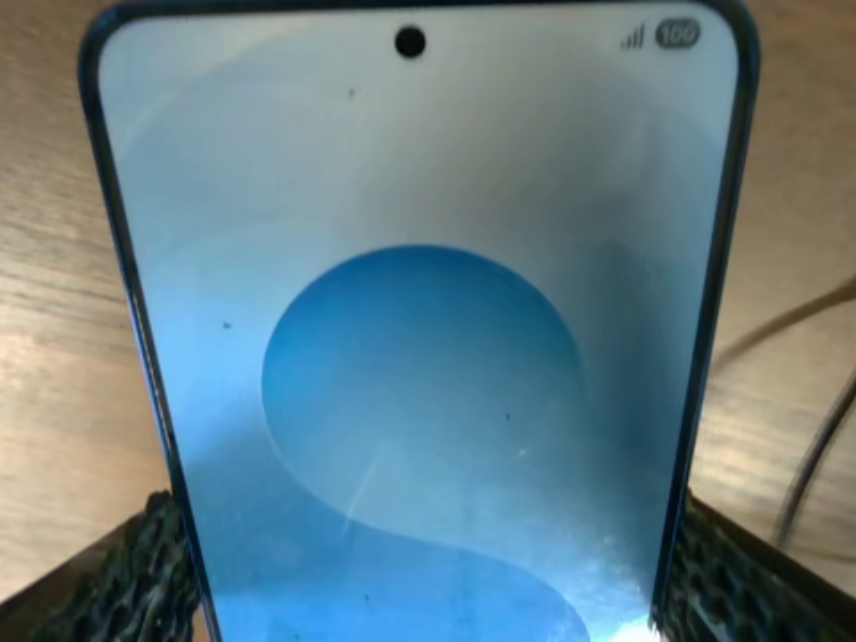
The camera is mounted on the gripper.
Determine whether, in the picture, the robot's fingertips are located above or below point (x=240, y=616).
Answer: Above.
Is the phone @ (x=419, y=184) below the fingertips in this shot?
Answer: No.
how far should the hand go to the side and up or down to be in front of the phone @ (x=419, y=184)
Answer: 0.1 centimetres left, then 5.7 centimetres up.
